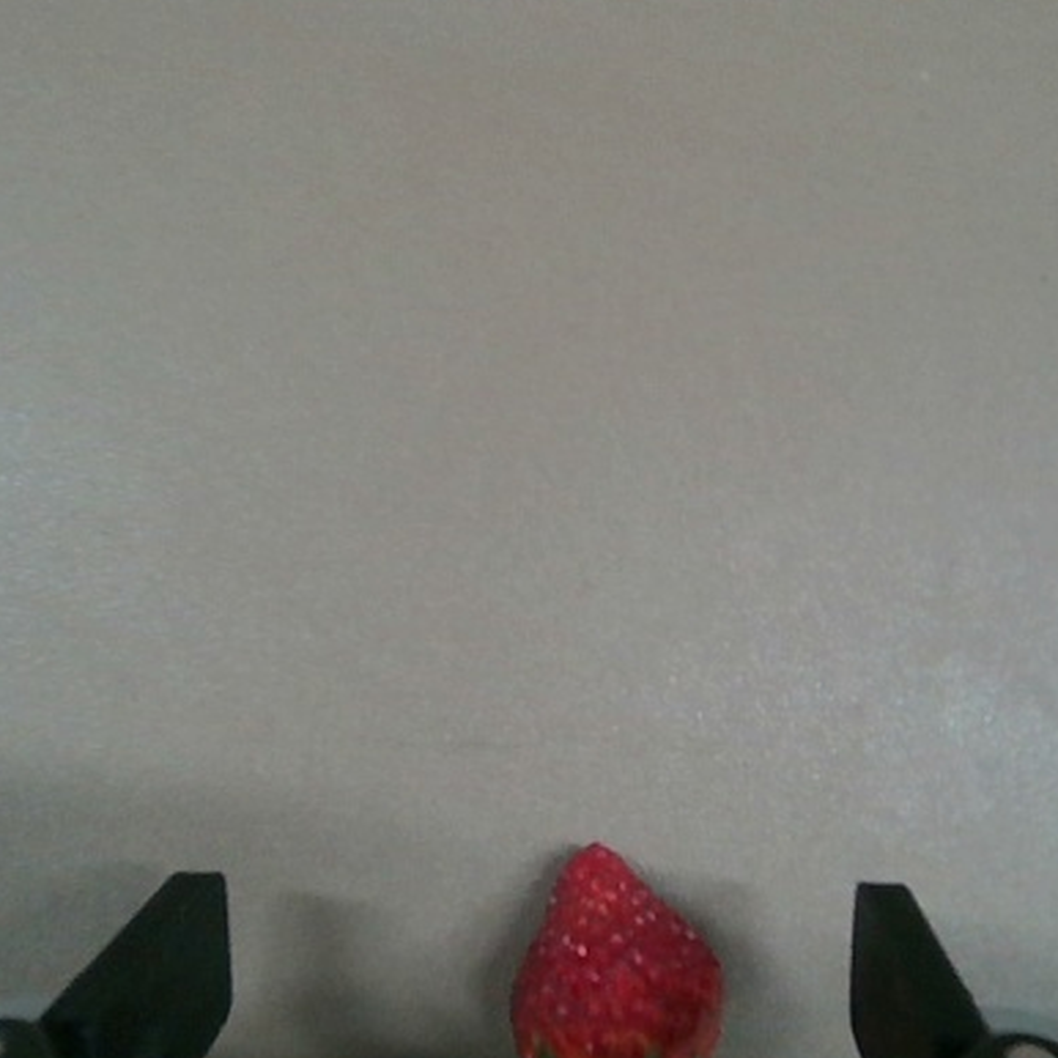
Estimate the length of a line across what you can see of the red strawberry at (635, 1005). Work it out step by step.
Actual size ~ 3.0 cm
Endpoints: (526, 959), (716, 1040)
Apparent size = sqrt((716 - 526)**2 + (1040 - 959)**2) = 207 px
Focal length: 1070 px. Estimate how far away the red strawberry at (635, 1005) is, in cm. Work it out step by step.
Depth = focal length * actual size / apparent size = 1070 * 3.0 / 207 = 15.5 cm
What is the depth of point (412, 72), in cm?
19.3
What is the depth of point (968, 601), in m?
0.188
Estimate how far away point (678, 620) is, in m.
0.179
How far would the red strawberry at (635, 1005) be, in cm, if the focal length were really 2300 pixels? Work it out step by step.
Depth = focal length * actual size / apparent size = 2300 * 3.0 / 207 = 33.3 cm
